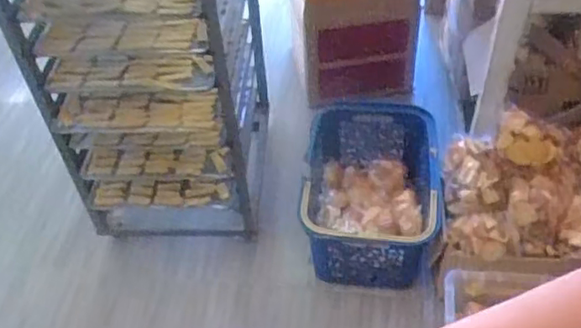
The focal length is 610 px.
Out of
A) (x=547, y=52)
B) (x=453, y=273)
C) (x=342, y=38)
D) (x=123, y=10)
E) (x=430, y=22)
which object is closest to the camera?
(x=123, y=10)

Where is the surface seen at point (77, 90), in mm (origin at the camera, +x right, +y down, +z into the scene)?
(-402, -139, 1156)

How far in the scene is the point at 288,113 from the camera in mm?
1838

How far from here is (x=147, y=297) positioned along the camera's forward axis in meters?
1.423

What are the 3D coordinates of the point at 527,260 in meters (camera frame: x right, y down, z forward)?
(0.477, 0.193, 1.231)

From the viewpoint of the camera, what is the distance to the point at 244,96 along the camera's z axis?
5.026 feet

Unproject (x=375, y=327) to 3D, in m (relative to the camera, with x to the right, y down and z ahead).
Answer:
(0.198, 0.379, 1.422)

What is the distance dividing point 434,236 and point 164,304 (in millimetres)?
638

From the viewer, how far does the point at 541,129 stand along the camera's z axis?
1204mm

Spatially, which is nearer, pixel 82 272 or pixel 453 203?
pixel 453 203

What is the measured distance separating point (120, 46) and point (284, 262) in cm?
66.6

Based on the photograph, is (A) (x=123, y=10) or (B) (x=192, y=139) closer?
(A) (x=123, y=10)

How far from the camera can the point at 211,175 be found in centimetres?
128.1

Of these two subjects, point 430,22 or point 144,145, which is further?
point 430,22

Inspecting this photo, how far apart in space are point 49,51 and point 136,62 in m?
0.153

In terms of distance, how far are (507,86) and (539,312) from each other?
1115 mm

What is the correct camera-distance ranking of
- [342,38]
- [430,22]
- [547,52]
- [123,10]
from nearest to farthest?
1. [123,10]
2. [547,52]
3. [342,38]
4. [430,22]

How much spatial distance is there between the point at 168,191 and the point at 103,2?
0.436 m

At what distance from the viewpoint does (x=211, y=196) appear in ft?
4.326

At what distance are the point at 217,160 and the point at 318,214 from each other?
0.304 meters

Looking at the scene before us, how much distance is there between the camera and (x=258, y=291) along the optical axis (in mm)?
1462

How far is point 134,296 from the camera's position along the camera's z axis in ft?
4.659

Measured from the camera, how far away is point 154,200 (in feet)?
4.370
